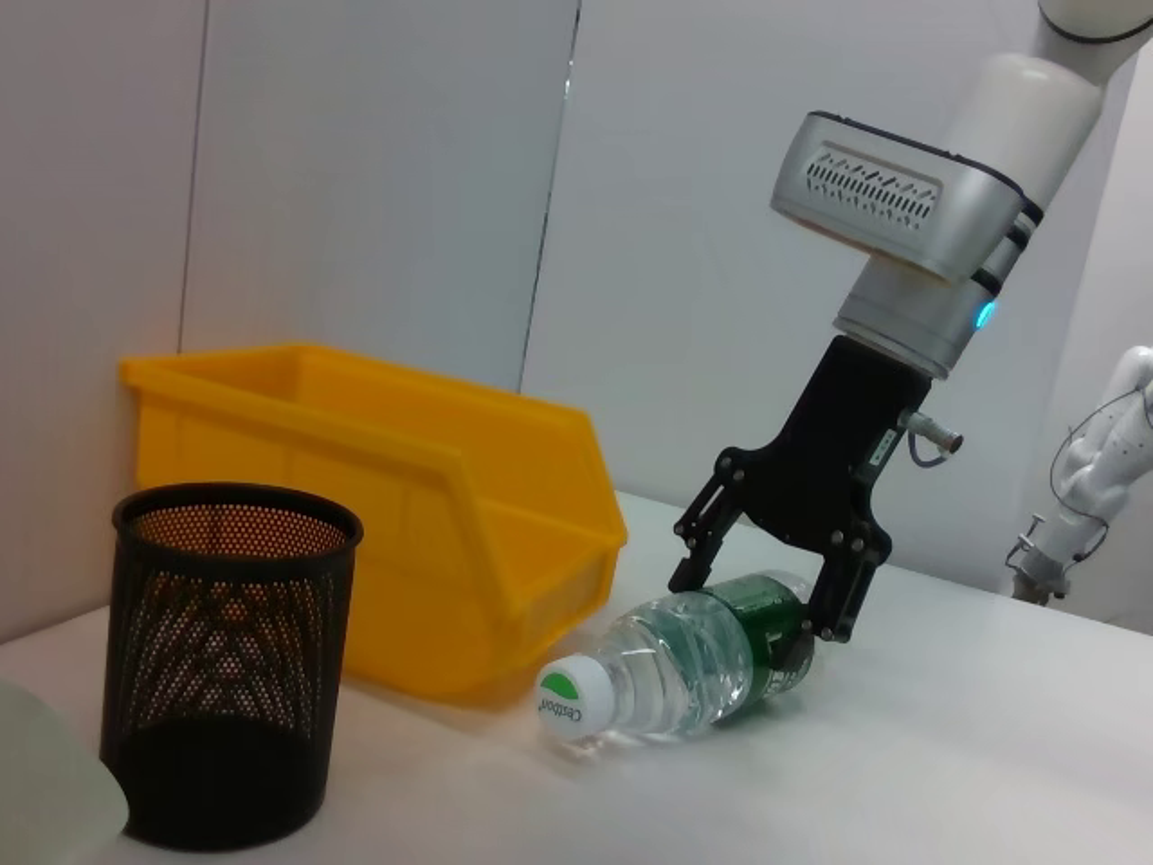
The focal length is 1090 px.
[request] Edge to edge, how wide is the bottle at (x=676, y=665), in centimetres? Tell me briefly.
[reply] The real-world width of the bottle at (x=676, y=665) is close to 6.2 centimetres.
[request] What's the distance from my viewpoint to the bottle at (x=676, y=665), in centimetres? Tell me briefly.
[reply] The estimated depth of the bottle at (x=676, y=665) from the camera is 46.3 centimetres.
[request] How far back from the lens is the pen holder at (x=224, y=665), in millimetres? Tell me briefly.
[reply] The pen holder at (x=224, y=665) appears at a camera distance of 357 millimetres.
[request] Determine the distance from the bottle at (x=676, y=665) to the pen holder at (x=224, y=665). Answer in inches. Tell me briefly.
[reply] Between the bottle at (x=676, y=665) and the pen holder at (x=224, y=665), the distance is 7.5 inches.
